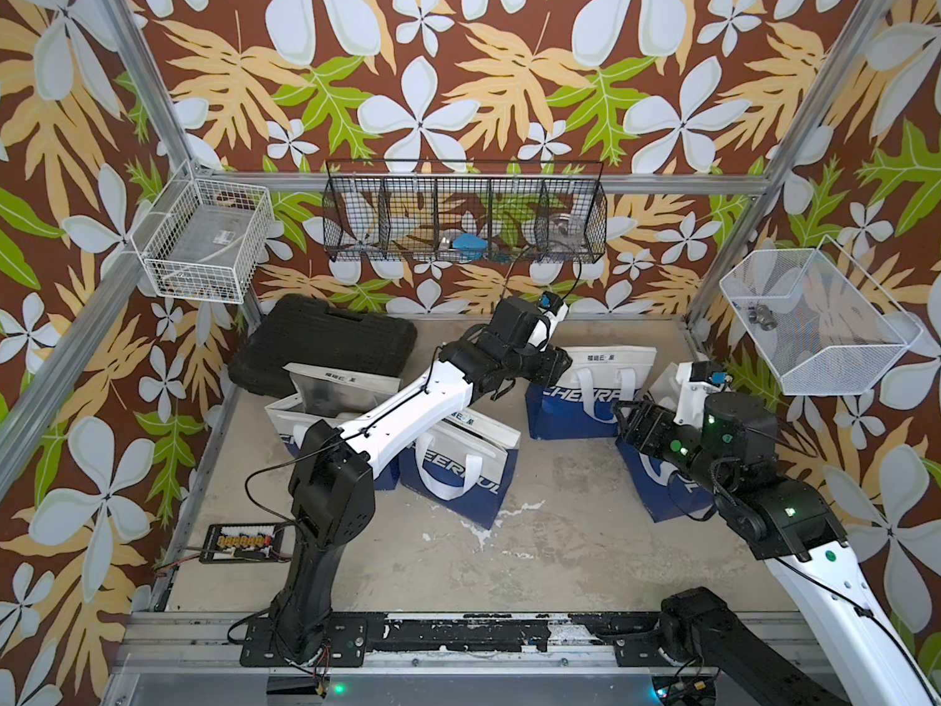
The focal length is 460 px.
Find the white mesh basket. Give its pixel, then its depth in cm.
(819, 325), 83.5 cm
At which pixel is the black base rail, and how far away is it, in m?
(584, 638), 0.773 m
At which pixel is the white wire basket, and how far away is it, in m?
(202, 239), 0.864 m
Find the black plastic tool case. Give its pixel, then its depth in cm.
(297, 331), 112.2 cm
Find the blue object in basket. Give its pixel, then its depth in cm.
(469, 245), 96.6 cm
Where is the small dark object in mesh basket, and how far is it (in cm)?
(761, 314), 86.4 cm
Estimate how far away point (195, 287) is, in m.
0.800
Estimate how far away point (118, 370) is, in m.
0.749
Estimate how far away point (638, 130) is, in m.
0.887
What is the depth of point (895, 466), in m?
0.689
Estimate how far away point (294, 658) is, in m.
0.677
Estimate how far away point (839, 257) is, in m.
0.792
